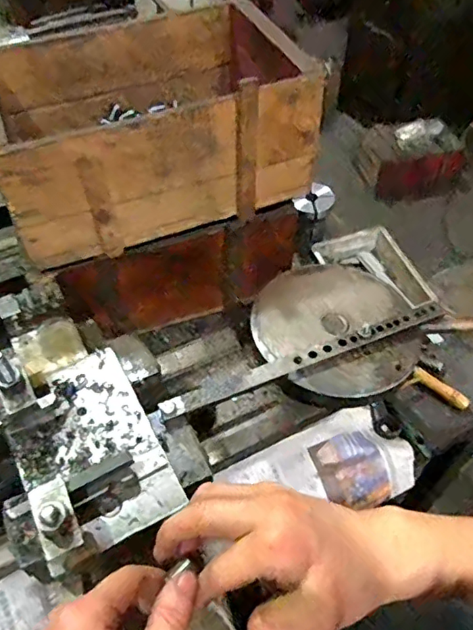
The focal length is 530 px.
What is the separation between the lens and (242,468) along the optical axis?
2.000 feet

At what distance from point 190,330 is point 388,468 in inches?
13.07

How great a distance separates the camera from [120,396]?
47.6 cm

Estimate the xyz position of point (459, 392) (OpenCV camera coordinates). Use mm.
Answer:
(291, 102, 693)

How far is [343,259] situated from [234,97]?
37.6 centimetres

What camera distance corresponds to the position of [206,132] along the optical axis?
0.560 m

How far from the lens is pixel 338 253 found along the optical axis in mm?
859

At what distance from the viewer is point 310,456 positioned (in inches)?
24.44

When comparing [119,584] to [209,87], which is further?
[209,87]

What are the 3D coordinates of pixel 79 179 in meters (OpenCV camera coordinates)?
(-0.161, -0.138, 0.543)

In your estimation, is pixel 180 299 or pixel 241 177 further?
pixel 180 299

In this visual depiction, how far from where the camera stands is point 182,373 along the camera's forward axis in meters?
0.600

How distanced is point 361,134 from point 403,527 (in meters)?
2.272

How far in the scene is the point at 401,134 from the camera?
2.265 metres

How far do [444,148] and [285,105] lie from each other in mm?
1859

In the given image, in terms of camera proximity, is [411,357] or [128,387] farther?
[411,357]

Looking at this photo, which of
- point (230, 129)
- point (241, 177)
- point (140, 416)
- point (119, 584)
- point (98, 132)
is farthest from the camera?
point (241, 177)

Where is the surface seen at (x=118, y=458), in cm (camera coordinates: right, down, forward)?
(-9.5, 11.6, 42.1)

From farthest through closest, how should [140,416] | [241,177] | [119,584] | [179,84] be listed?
[179,84], [241,177], [140,416], [119,584]

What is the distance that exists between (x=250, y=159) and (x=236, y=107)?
0.240 ft

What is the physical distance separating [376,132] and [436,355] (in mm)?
1810

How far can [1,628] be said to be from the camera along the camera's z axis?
20.08 inches

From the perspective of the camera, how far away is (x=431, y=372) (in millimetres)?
723
